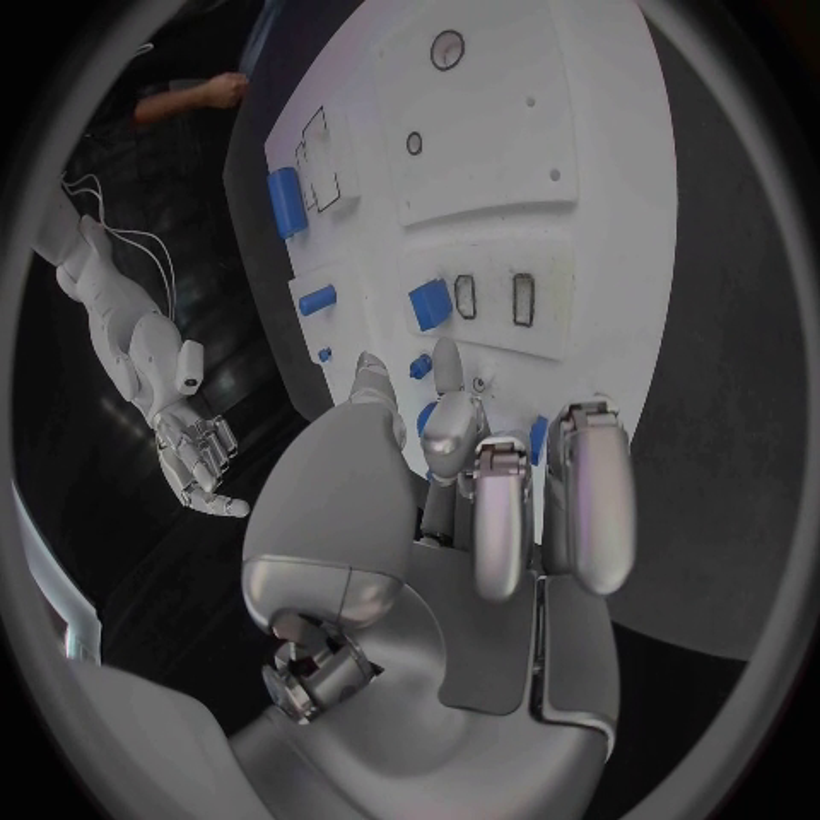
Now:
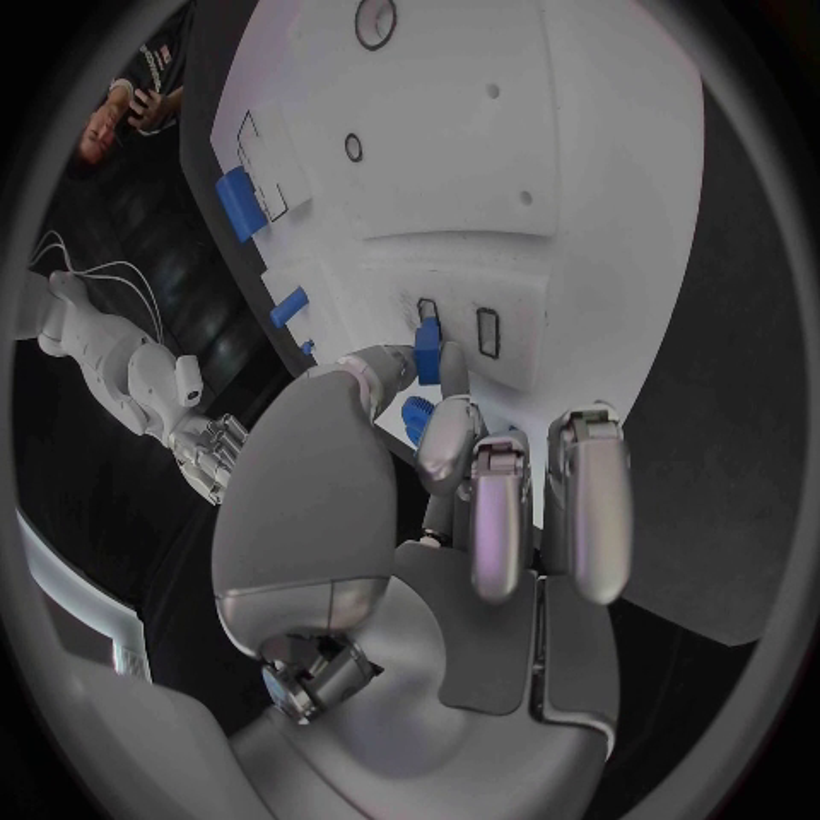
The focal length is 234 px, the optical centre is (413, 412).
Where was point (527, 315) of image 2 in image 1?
[559, 273]
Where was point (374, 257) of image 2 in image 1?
[414, 247]
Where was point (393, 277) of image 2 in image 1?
[433, 258]
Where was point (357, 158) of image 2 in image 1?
[417, 151]
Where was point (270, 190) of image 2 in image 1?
[323, 183]
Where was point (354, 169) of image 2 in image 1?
[411, 161]
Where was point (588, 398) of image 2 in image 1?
[617, 360]
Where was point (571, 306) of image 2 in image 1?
[595, 266]
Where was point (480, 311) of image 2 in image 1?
[517, 278]
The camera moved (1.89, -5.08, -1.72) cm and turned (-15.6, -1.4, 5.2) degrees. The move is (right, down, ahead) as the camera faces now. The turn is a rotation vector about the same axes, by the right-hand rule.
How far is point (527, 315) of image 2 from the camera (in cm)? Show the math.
Same point in image 1: (559, 273)
Lens distortion: too large to triangulate
Depth by eye ≈ 9.1 cm
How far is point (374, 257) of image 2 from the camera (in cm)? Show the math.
Same point in image 1: (414, 247)
Lens distortion: too large to triangulate
Depth by eye ≈ 13.7 cm
